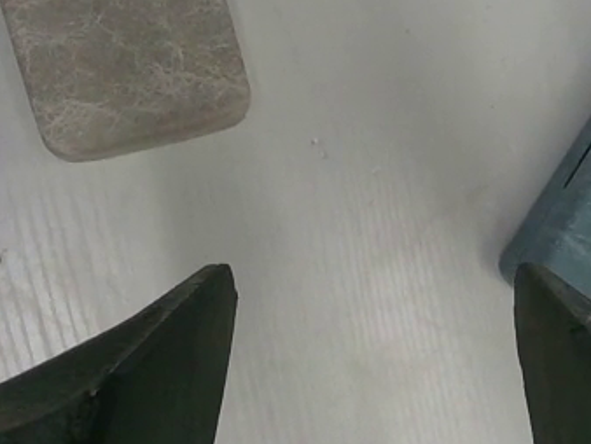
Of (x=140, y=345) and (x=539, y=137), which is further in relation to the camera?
(x=539, y=137)

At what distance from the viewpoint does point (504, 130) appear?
0.888 feet

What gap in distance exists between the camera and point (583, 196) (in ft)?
0.80

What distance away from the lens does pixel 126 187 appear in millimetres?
249

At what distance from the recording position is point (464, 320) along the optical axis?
27.0 cm

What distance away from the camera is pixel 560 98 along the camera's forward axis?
274 millimetres

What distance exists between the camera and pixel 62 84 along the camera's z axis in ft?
0.70

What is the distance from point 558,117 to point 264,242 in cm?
13.3

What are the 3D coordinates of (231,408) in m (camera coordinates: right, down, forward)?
(-0.023, 0.068, 0.257)

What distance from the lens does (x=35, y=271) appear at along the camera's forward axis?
245 mm

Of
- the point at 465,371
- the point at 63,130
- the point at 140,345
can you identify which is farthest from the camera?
the point at 465,371

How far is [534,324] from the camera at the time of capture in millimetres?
123

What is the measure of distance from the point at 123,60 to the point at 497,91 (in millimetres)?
146

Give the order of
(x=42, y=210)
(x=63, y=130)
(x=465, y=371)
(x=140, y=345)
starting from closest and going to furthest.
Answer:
(x=140, y=345)
(x=63, y=130)
(x=42, y=210)
(x=465, y=371)

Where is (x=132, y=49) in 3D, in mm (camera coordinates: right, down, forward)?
(-50, -53, 215)

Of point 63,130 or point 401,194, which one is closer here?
point 63,130

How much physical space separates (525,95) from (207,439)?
20.2 cm

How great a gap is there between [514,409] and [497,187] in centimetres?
9.2

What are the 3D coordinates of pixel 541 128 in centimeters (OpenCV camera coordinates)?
(10.2, -3.9, 27.3)

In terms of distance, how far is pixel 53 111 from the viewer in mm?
212

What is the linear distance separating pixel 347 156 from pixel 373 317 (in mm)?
63

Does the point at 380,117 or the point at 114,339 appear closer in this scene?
the point at 114,339

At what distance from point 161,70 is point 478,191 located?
131mm
